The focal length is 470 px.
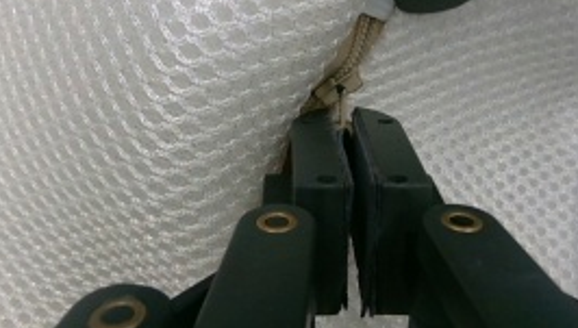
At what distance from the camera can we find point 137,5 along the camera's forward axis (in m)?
0.105

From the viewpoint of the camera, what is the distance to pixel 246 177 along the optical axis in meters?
0.107

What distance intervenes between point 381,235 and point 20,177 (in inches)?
4.07

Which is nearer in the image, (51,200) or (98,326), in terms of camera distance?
(98,326)

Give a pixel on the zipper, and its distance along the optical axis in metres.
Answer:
[344, 83], 0.114 metres

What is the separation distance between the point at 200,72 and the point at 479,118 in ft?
0.270

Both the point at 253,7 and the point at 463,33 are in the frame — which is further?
the point at 463,33

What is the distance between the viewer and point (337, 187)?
77 mm

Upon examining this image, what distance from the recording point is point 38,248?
0.425 ft

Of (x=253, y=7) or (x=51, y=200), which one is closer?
(x=253, y=7)

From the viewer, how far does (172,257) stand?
0.113 m

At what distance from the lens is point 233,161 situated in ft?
0.349

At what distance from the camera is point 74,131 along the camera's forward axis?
0.122m

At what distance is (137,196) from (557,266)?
0.107 meters

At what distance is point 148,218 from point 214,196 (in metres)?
0.018

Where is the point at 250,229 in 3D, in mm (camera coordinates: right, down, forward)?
(-6, 10, 71)

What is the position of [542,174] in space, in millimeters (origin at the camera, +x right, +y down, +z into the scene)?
(74, 3, 133)

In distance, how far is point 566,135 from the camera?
0.450ft
